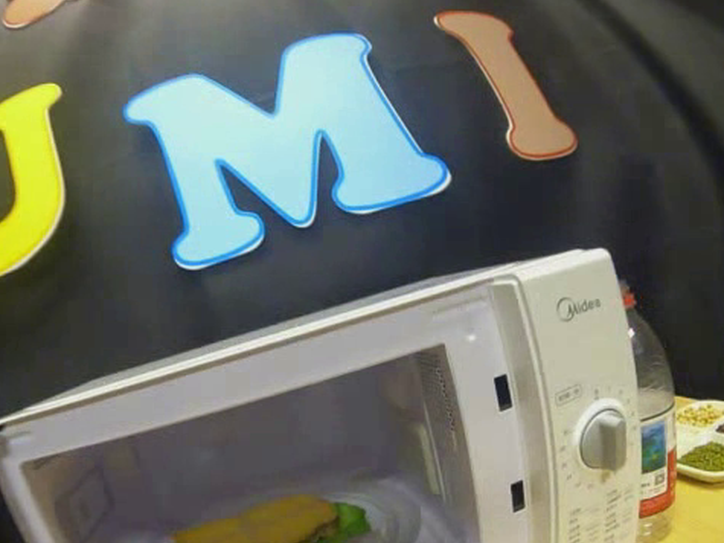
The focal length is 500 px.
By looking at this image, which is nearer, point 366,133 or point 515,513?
point 515,513

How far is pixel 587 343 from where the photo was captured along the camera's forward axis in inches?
10.49

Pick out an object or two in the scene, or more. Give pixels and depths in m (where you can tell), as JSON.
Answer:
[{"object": "glass plate", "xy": [400, 540]}, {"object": "microwave", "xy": [522, 421], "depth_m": 0.275}]

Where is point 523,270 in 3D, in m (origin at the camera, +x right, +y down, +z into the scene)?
(0.089, -0.004, 0.267)

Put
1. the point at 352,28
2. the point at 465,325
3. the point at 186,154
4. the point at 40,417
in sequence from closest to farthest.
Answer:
1. the point at 40,417
2. the point at 465,325
3. the point at 186,154
4. the point at 352,28

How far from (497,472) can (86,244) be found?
1.736ft

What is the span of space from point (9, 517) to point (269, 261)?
1.421ft

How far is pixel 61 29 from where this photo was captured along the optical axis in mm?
618

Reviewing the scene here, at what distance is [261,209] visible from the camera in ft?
1.925

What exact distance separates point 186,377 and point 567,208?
0.612 meters

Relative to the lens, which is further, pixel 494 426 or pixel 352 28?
pixel 352 28

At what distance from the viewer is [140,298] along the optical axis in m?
0.546

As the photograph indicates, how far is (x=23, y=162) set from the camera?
551 mm

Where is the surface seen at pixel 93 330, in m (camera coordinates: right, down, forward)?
(-0.316, 0.072, 0.528)

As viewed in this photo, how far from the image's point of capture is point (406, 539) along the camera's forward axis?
0.319 meters

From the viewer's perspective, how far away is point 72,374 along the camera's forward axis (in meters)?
0.514

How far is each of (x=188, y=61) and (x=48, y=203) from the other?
29.7cm

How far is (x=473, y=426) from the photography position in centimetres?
27.1
